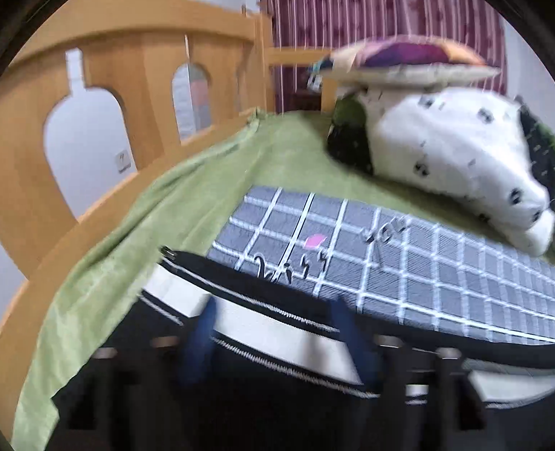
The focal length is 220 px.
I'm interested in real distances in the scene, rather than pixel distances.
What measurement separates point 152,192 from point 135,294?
0.588 ft

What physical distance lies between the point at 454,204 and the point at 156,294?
1.455ft

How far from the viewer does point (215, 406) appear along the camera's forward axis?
0.355 ft

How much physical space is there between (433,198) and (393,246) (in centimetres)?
18.0

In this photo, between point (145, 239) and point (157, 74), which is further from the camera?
point (157, 74)

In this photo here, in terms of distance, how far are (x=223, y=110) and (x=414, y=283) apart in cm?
54.3

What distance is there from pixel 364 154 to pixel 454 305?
275 mm

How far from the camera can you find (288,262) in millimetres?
213

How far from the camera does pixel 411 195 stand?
32.0 cm

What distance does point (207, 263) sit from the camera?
0.670ft

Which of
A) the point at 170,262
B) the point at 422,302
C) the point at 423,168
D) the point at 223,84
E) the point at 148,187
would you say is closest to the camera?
the point at 422,302

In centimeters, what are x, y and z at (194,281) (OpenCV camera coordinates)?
(-7.6, 5.1, 19.0)

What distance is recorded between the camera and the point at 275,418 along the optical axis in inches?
4.06

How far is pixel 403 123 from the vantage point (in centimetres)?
26.0

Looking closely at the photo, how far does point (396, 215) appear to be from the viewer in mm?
245

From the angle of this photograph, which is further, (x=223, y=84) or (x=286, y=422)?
(x=223, y=84)

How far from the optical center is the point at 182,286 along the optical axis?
0.610ft

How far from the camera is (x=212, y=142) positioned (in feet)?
1.562

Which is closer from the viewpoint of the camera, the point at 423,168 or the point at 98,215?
the point at 98,215

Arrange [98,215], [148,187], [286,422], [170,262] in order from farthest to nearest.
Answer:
[148,187]
[98,215]
[170,262]
[286,422]

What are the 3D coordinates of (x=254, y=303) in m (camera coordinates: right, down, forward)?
(-0.019, 0.065, 0.175)

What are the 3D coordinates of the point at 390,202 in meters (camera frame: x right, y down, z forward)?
(0.171, -0.037, 0.305)

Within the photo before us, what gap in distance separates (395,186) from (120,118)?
461mm
